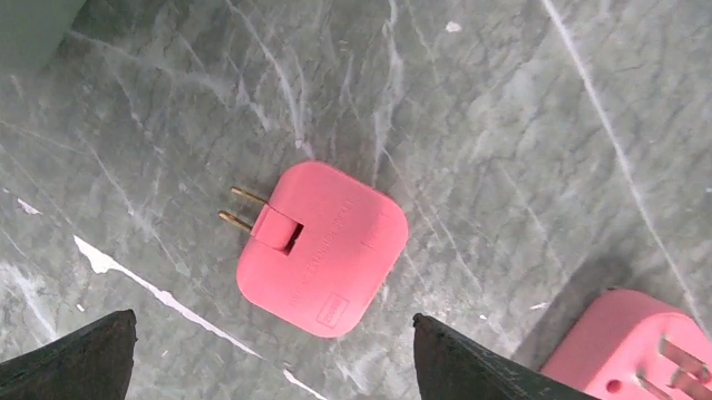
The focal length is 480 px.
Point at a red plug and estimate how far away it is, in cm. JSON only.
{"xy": [327, 241], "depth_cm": 19.5}
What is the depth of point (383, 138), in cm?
19.8
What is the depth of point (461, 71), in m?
0.190
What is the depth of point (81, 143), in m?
0.206
